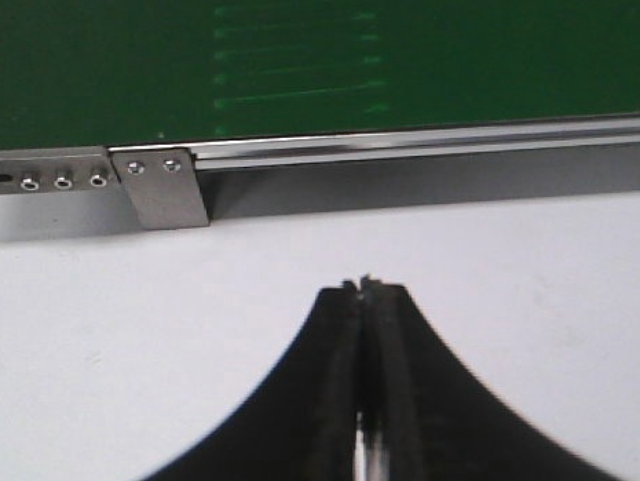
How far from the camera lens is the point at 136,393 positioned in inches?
12.60

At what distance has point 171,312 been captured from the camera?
338 mm

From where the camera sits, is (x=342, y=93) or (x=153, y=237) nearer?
(x=342, y=93)

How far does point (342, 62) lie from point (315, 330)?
23.7 centimetres

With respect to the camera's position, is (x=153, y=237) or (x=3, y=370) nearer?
(x=3, y=370)

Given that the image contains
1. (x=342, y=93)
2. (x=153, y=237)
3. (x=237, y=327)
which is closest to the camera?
(x=342, y=93)

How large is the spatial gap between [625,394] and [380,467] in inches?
10.58

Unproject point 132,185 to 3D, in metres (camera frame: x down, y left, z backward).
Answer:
(-0.026, 0.087, -0.318)

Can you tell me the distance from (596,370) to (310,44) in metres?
0.208

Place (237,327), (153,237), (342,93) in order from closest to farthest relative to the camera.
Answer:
(342,93)
(237,327)
(153,237)

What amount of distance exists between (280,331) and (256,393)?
0.816 feet

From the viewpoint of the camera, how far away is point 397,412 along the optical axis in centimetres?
8.0

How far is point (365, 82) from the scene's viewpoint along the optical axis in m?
0.315

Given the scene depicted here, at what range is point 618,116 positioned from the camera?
303 millimetres

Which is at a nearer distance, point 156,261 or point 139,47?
point 139,47

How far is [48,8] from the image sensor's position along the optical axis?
0.339 m

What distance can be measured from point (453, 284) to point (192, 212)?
13.7 cm

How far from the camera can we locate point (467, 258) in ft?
1.149

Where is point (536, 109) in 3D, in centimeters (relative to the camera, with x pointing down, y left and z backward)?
(-6.0, -10.0, -30.5)

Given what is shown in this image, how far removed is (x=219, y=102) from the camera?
1.016 ft

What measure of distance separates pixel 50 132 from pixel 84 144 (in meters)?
0.017

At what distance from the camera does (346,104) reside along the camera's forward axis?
12.15 inches

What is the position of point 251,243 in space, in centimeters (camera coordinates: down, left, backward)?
(0.1, 3.6, -35.5)
